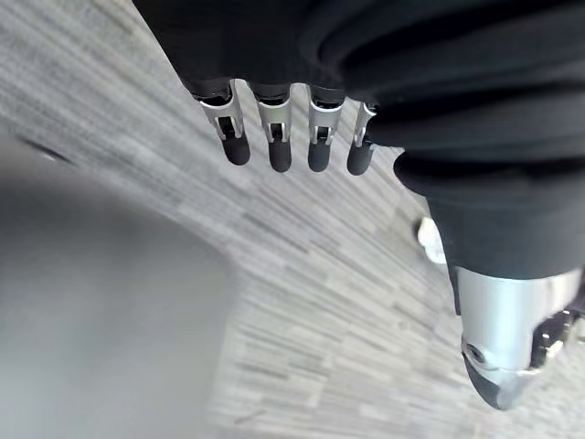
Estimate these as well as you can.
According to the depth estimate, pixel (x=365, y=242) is 90.4cm from the camera.
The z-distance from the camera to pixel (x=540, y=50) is 3.9cm.
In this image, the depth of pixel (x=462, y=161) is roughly 6.0cm.
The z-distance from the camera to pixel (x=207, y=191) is 58.7cm.
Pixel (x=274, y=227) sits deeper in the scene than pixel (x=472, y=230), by 62.9cm.
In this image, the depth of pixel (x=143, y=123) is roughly 51.2cm.
